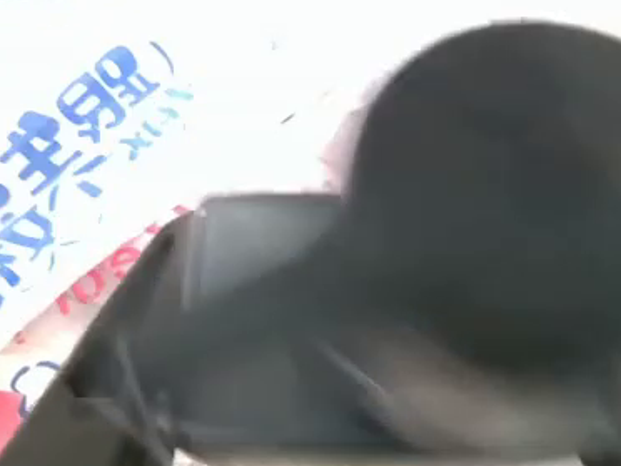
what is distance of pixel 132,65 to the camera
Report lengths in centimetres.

18.0 centimetres.

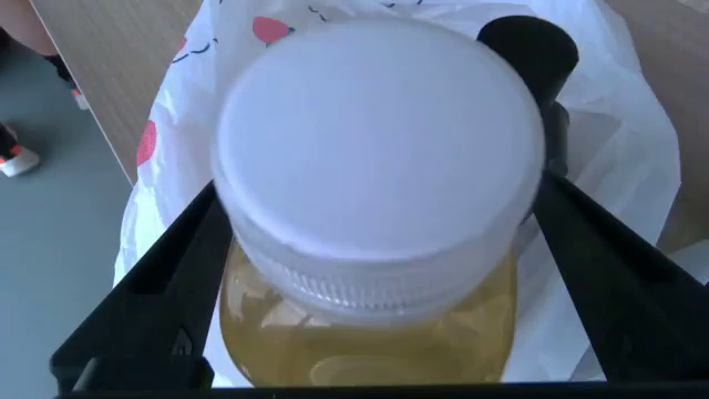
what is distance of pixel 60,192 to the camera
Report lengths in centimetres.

105.1 centimetres.

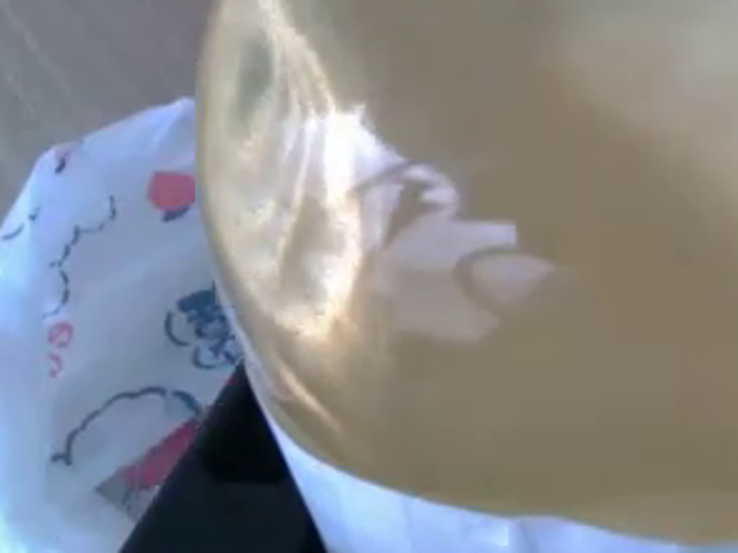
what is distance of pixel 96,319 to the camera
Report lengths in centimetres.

34.6 centimetres.

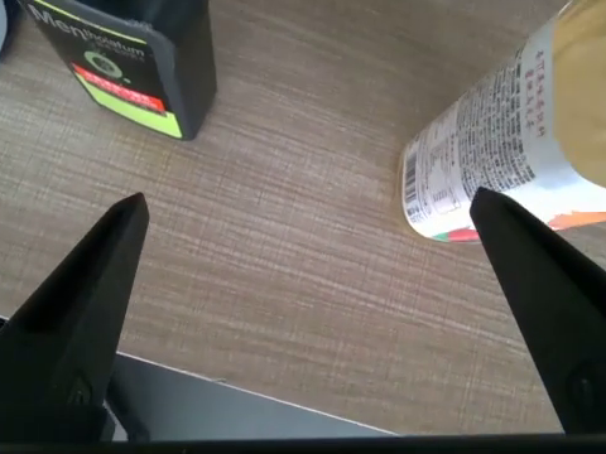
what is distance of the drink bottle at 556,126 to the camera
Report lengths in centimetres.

12.3 centimetres.

